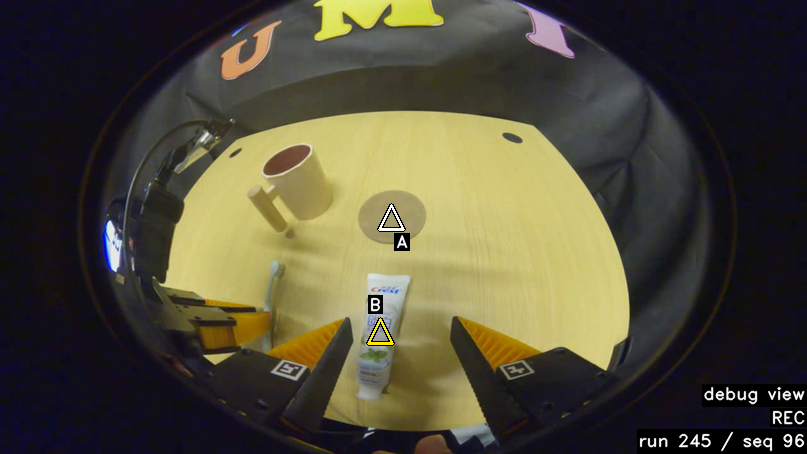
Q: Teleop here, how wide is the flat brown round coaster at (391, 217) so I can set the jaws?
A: About 8.6 cm
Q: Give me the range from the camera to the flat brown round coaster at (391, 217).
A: About 25.1 cm
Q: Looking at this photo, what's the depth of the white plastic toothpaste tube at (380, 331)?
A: About 14.7 cm
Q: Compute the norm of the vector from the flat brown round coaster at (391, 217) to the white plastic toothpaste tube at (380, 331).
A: About 15.4 cm
